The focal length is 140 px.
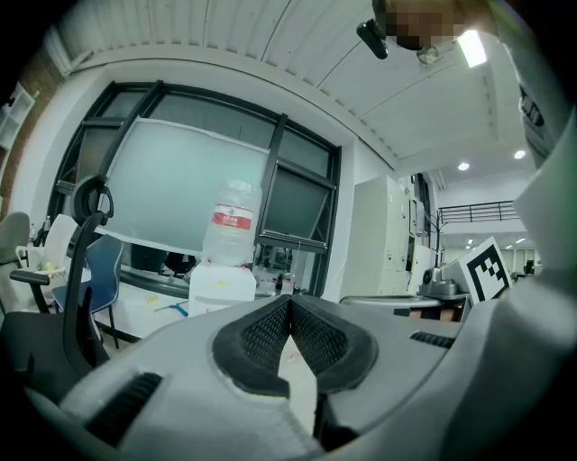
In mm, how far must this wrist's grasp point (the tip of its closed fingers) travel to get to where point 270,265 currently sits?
1606

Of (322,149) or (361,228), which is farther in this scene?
(322,149)

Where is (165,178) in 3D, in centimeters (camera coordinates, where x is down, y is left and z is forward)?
(-46.2, 114.4, 96.6)

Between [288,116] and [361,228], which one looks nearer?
[361,228]

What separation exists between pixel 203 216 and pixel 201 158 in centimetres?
57.6

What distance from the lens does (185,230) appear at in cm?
106.2

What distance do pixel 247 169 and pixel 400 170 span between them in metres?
2.635

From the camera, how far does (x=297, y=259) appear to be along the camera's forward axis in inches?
71.14

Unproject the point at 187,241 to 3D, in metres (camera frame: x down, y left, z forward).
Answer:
(0.123, 0.915, 1.071)

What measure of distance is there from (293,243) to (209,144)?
136.0 cm

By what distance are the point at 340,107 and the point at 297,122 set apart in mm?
614

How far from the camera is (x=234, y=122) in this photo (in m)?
1.303

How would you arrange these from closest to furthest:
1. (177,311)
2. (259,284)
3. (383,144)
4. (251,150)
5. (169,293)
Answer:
1. (177,311)
2. (169,293)
3. (251,150)
4. (259,284)
5. (383,144)

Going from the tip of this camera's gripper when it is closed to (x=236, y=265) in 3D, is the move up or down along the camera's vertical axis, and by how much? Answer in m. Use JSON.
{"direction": "down", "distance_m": 0.142}

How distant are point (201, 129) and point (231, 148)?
40.4 cm

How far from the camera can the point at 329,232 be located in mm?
1623

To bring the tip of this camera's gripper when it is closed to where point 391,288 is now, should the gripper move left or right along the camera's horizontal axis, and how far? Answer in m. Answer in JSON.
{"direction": "right", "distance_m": 0.990}

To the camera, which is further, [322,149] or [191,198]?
[322,149]

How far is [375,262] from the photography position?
1.063 metres

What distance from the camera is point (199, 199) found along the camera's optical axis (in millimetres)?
1116

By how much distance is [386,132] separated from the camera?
1553mm

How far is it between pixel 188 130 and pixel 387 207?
6.874ft

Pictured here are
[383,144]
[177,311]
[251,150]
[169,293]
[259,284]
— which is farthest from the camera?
[383,144]

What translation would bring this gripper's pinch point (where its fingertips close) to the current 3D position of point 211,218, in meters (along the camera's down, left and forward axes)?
(-0.102, 0.387, 0.506)

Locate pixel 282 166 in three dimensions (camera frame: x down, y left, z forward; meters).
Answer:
(-0.669, 0.063, 1.382)

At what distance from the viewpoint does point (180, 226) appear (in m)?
1.044

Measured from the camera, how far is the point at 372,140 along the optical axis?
168.8 centimetres
